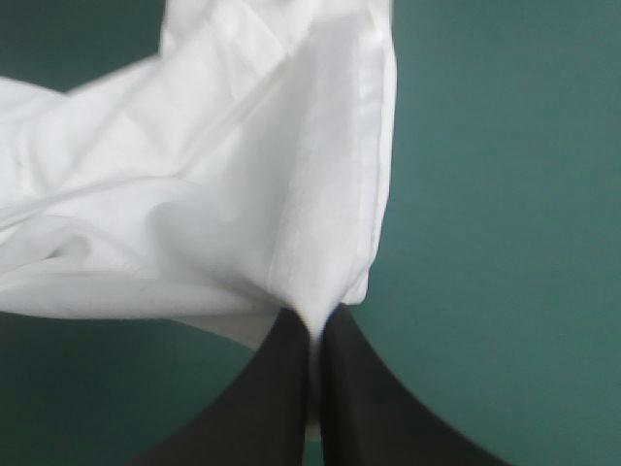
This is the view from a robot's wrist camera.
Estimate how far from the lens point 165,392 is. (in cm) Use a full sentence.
Measured from the camera, point 165,392 is 29.8 cm away.
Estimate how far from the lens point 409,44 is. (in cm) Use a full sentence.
Measured from the camera, point 409,44 is 30.8 cm away.
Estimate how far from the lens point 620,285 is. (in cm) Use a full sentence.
Measured from the camera, point 620,285 is 30.5 cm away.
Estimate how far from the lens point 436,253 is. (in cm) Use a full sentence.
Measured from the camera, point 436,253 is 30.5 cm away.
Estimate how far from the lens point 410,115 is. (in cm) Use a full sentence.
Measured from the camera, point 410,115 is 30.7 cm away.
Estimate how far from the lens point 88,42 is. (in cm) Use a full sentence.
Measured from the camera, point 88,42 is 30.4 cm away.
